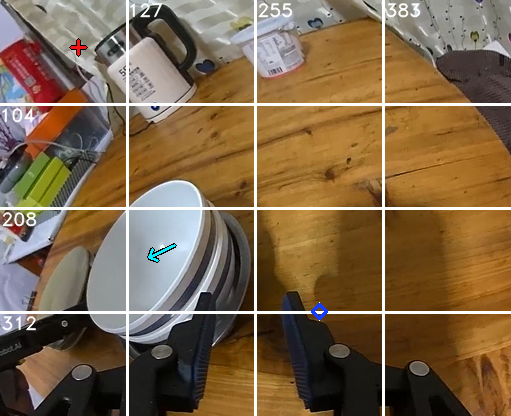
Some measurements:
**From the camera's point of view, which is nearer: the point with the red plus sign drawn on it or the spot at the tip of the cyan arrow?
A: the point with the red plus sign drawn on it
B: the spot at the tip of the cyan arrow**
B

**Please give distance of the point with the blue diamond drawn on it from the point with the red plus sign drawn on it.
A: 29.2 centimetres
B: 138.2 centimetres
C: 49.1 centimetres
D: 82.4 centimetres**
D

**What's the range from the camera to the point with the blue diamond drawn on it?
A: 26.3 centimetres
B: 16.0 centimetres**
B

